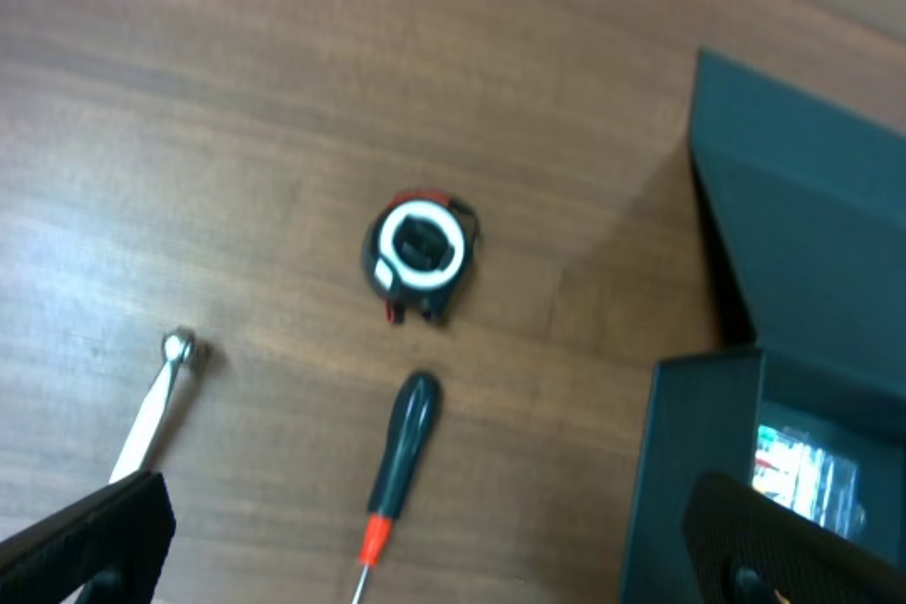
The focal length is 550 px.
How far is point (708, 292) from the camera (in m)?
0.36
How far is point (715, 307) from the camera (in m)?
0.36
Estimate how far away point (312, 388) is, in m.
0.29
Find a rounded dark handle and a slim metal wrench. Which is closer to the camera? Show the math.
Rounded dark handle: at (418, 401), depth ≈ 28.0 cm
Slim metal wrench: at (180, 341), depth ≈ 24.7 cm
Compare the depths: 24.7 < 28.0
Answer: slim metal wrench
